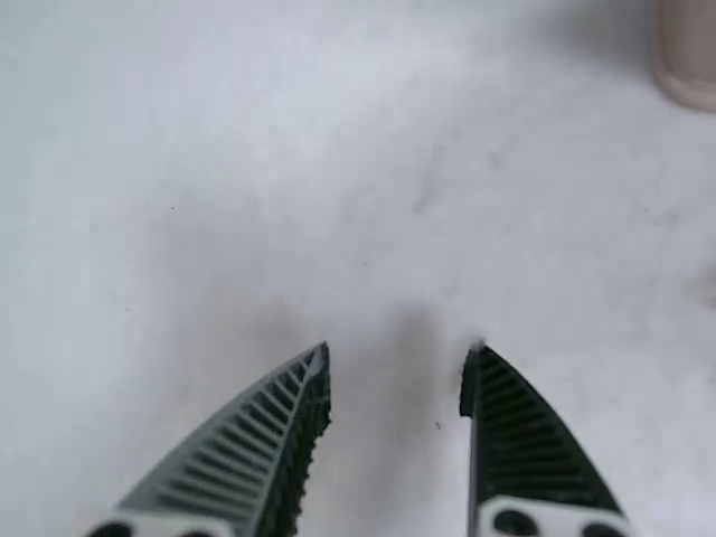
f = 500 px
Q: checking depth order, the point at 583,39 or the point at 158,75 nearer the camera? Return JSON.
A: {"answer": "point at 583,39"}
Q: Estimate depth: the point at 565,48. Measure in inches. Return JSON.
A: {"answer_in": 5.8}
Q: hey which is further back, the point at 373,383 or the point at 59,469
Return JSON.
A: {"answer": "point at 59,469"}
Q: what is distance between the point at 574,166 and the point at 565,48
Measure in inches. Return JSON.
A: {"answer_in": 1.4}
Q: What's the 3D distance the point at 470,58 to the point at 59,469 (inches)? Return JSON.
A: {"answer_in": 7.5}
